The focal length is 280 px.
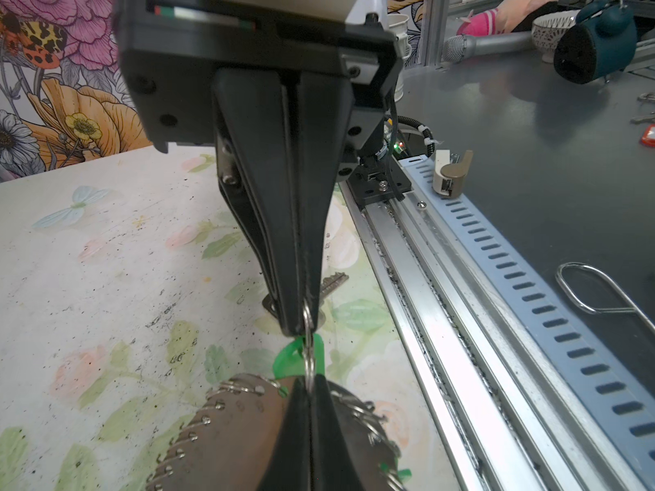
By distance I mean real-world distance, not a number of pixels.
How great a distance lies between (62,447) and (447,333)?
304mm

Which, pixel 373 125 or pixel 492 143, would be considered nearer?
pixel 373 125

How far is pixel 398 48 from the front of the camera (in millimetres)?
110

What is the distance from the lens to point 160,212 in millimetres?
382

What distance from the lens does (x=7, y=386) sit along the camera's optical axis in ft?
0.77

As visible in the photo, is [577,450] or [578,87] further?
[578,87]

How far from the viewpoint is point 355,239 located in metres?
0.30

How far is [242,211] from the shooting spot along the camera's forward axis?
0.387 ft

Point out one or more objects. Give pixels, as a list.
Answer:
- keyring [226,429]
- green-headed key [289,358]

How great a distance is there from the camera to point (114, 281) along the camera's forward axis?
30.4cm

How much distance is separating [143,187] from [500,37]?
738 millimetres

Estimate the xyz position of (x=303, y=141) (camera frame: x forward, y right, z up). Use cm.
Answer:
(8.7, -0.8, 3.1)

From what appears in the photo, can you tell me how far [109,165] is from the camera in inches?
20.02

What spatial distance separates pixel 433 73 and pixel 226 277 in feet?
1.88

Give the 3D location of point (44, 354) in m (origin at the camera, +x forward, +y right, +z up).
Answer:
(0.252, -0.274, -0.099)

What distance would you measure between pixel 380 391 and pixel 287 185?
0.566 ft

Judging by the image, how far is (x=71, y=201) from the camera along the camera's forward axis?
0.44 m

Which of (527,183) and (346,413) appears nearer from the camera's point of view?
(346,413)
